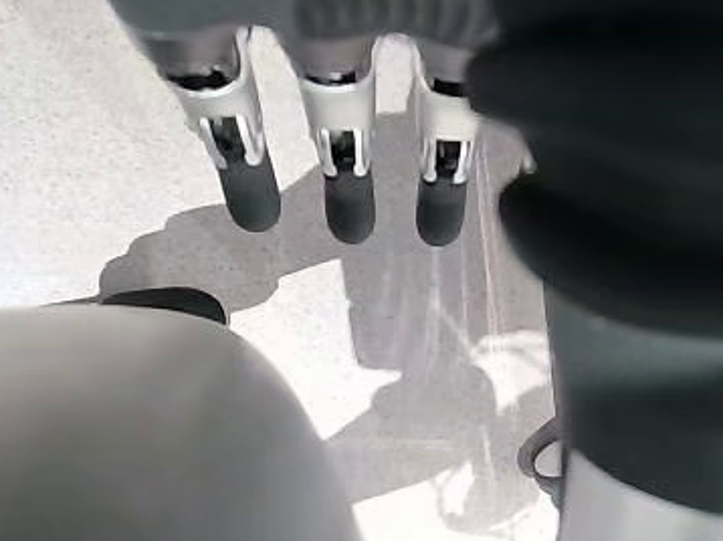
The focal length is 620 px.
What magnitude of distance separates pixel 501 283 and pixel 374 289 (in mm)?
170

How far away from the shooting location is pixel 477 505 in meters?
0.762

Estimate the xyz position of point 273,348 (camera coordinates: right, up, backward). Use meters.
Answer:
(-0.102, -0.089, -0.705)

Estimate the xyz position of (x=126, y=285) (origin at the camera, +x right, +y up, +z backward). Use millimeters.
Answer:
(-248, -19, -669)

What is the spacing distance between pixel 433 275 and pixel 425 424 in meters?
0.186

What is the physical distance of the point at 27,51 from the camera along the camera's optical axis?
2.174 ft

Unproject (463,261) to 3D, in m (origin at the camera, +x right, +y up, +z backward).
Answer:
(0.126, 0.010, -0.782)

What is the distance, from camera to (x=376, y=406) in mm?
734

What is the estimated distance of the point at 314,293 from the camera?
2.379 feet

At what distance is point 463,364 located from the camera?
0.772 meters

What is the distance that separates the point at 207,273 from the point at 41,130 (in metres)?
0.200

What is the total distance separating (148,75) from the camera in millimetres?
688

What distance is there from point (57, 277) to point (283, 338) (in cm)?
23.4

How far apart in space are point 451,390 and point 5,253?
506 millimetres

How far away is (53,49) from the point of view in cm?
66.9

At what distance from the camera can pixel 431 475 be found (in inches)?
29.42

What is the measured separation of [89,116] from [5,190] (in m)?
0.111

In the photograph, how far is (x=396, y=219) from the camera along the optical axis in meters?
0.761
